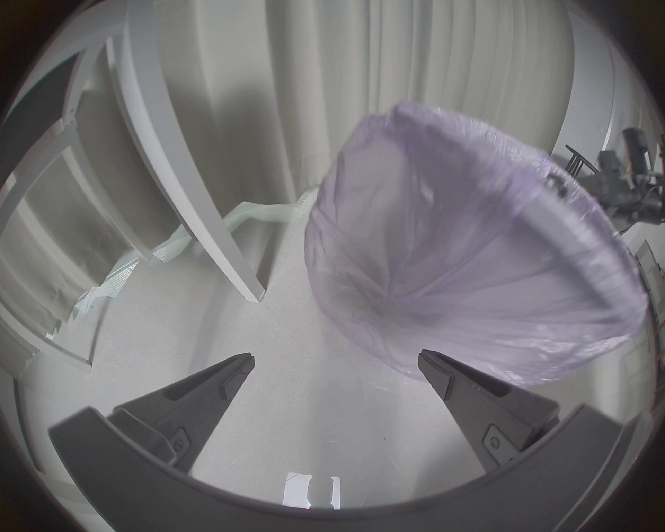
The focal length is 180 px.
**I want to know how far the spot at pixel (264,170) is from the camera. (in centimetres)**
33.4 cm

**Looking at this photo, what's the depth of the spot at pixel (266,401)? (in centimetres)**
19.5 cm

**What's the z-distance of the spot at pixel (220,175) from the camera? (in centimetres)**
32.8 cm

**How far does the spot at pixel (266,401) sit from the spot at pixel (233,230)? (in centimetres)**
36.3 cm

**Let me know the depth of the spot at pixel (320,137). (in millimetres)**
352 mm

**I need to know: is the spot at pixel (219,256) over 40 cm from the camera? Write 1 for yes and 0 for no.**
0

